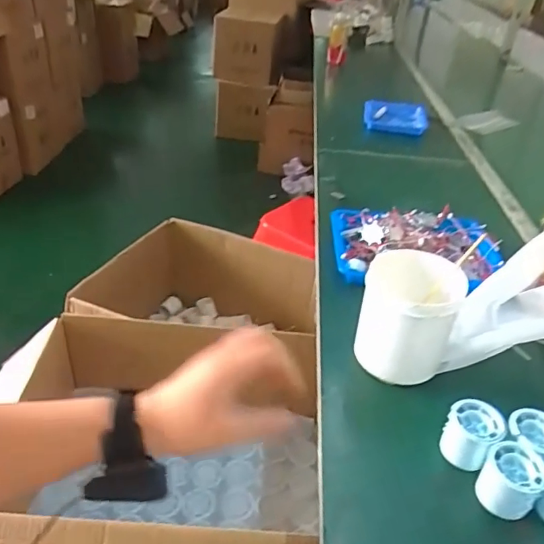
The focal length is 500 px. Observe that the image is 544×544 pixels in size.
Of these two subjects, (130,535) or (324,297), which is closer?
(130,535)

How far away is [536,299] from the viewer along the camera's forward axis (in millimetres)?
731

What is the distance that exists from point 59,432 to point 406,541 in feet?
1.23

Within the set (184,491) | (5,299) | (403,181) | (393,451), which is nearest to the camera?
(393,451)

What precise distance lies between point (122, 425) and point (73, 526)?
10.66 inches

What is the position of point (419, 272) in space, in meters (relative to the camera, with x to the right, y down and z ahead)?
(0.183, 0.000, 0.622)

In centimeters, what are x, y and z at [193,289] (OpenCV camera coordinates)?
(-24.4, 5.5, 155.7)

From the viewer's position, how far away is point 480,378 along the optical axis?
2.138ft

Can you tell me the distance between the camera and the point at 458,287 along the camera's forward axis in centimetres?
62.3

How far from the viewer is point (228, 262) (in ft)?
4.85

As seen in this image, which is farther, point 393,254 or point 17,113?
point 17,113

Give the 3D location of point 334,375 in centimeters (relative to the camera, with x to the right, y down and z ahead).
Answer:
(8.6, 14.0, 68.4)

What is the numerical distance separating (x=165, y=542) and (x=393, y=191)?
953mm

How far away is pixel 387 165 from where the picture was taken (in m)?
1.26

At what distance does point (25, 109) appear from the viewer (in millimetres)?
2266

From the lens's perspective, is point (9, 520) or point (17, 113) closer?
point (9, 520)

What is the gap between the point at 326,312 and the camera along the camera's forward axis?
74.4 cm

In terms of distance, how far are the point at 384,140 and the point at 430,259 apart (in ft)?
2.94

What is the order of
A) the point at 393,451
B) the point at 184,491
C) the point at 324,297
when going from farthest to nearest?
1. the point at 184,491
2. the point at 324,297
3. the point at 393,451

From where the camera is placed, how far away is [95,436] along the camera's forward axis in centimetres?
42.2

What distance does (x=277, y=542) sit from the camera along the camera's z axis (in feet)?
1.99

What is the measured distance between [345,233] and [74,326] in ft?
1.65

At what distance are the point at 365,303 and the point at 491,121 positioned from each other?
1209 mm
